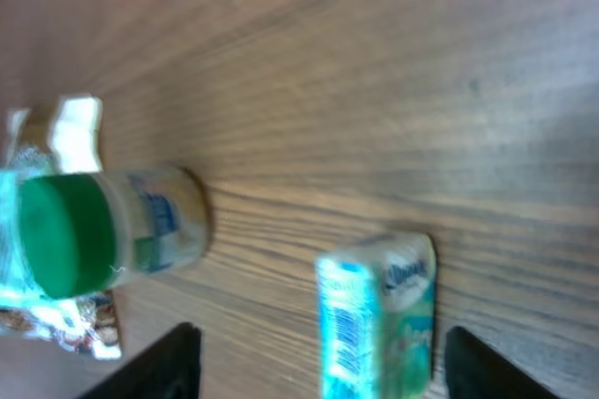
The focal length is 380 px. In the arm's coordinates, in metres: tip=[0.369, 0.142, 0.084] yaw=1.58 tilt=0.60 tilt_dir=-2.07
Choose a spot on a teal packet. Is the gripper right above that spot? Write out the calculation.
Teal packet: pixel (377, 273)
Going straight down, the gripper lands at: (394, 291)
Error right in the picture: about -0.004 m
Error up in the picture: about 0.007 m
Picture right, in the arm's axes = (cos(yaw), sin(yaw)) = (cos(1.58), sin(1.58)) = (-0.009, 1.000)
Picture up, in the arm's axes = (-sin(yaw), cos(yaw)) = (-1.000, -0.009)
Move = error right * picture right + error up * picture up = -0.004 * (-0.009, 1.000) + 0.007 * (-1.000, -0.009) = (-0.007, -0.004) m
Goal = tip + move = (0.369, 0.142) + (-0.007, -0.004) = (0.362, 0.138) m
Length of the move = sqrt((-0.007)^2 + (-0.004)^2) = 0.008 m
Lined up (within 0.02 m)? 0.008 < 0.02, so yes
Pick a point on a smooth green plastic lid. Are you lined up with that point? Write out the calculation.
Smooth green plastic lid: pixel (66, 226)
Going straight down, the gripper lands at: (394, 291)
Error right in the picture: about -0.149 m
Error up in the picture: about 0.013 m
Picture right, in the arm's axes = (cos(yaw), sin(yaw)) = (cos(1.58), sin(1.58)) = (-0.009, 1.000)
Picture up, in the arm's axes = (-sin(yaw), cos(yaw)) = (-1.000, -0.009)
Move = error right * picture right + error up * picture up = -0.149 * (-0.009, 1.000) + 0.013 * (-1.000, -0.009) = (-0.012, -0.149) m
Goal = tip + move = (0.369, 0.142) + (-0.012, -0.149) = (0.357, -0.007) m
Length of the move = sqrt((-0.012)^2 + (-0.149)^2) = 0.149 m
Lined up (within 0.02 m)? 0.149 >= 0.02, so no
